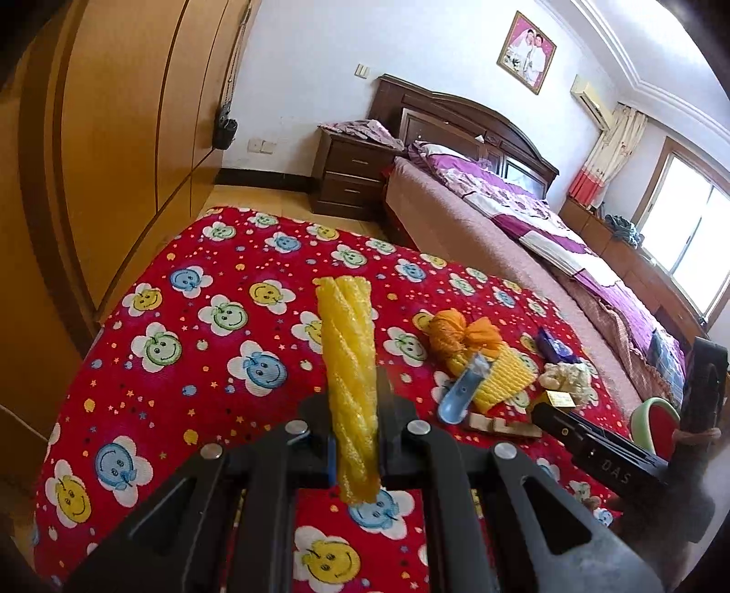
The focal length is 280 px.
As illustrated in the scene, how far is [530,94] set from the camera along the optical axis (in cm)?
162.0

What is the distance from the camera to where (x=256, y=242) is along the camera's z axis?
27.6 cm

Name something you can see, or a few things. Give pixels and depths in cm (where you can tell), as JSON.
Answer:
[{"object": "green bin", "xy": [657, 424]}, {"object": "yellow foam net sleeve", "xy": [349, 337]}, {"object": "red smiley tablecloth", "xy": [191, 346], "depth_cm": 16.4}]

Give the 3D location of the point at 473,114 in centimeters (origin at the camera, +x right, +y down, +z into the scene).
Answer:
(85.9, -144.4, 168.3)

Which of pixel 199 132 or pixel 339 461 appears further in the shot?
pixel 199 132

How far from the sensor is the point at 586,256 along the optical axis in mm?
1337

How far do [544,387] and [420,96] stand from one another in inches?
79.15

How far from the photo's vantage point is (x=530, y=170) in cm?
213.4

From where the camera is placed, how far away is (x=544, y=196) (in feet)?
7.599

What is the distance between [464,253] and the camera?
1028 millimetres

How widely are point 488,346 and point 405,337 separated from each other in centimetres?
7.3

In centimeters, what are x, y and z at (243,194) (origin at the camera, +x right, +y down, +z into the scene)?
(-76.0, -69.5, 160.5)

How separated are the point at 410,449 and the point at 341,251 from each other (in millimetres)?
262

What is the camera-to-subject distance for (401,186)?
57.55 inches

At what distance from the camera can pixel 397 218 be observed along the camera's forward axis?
151.2 centimetres

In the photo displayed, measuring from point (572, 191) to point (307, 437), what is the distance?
12.136 feet

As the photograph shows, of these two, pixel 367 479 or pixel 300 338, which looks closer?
pixel 367 479

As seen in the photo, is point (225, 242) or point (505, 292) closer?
point (225, 242)
